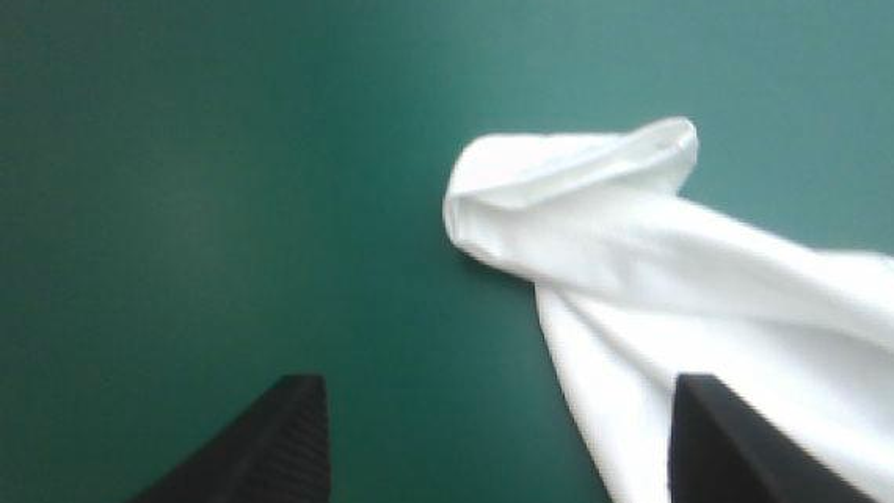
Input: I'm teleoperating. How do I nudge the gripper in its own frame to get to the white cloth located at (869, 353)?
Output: It's 0.124 metres right, 0.060 metres down and 0.126 metres forward in the gripper's frame.
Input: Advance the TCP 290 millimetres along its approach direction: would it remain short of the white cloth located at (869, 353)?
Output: nope
